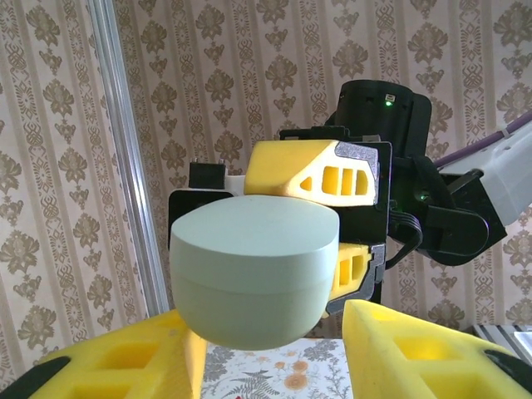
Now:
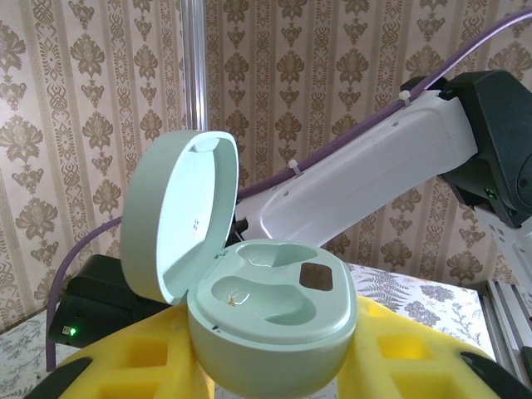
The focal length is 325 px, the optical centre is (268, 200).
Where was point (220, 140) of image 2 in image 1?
moved
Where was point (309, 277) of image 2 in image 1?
moved
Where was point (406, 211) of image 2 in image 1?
hidden
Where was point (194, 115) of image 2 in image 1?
[136, 209]
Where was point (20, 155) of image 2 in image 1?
out of view
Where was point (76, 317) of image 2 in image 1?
moved
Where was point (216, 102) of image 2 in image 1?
[157, 192]
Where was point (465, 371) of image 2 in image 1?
on the gripper
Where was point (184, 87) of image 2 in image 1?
[121, 182]
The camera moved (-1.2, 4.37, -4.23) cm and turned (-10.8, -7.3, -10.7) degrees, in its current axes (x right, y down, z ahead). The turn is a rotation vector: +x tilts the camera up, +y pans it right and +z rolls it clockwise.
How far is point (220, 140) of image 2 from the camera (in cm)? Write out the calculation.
Match in image 1: it moved, so can't triangulate
Depth by eye ≈ 9.3 cm
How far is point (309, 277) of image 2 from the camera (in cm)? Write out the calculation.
Match in image 1: it moved, so can't triangulate
Depth by eye ≈ 8.3 cm
